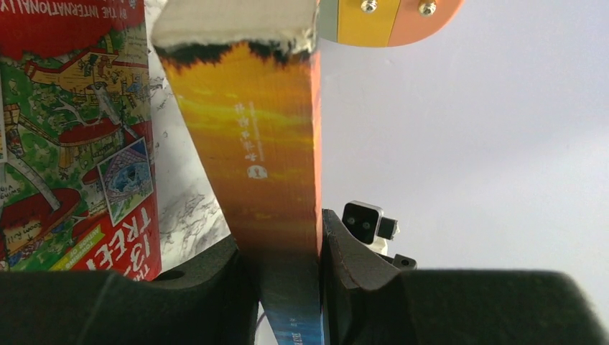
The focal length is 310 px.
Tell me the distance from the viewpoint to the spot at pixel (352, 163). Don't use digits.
twenty-five inches
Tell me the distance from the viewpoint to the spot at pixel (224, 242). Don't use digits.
four inches
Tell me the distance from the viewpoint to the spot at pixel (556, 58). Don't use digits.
twenty-two inches
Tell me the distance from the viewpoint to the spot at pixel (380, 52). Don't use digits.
twenty-four inches
